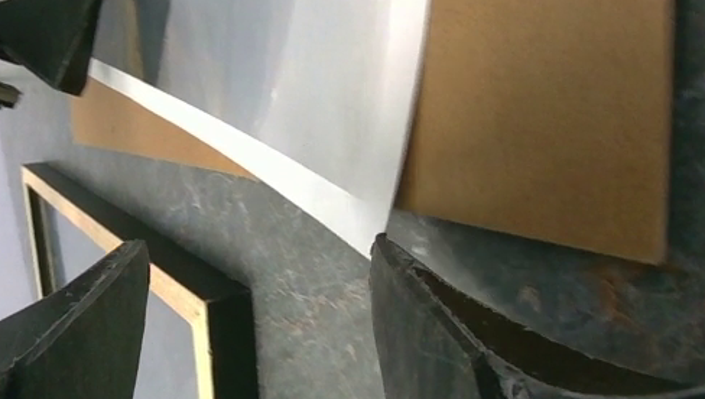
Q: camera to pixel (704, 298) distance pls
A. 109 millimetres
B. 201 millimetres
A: A
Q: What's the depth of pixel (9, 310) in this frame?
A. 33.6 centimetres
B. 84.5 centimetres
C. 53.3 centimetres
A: B
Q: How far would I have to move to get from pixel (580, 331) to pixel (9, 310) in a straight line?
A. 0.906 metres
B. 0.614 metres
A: A
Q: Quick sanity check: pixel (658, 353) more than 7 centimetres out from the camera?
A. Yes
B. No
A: A
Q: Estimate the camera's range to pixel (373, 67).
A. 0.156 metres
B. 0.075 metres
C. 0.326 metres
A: A
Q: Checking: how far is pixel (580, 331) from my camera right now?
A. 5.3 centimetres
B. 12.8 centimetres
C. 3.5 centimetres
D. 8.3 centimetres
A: B
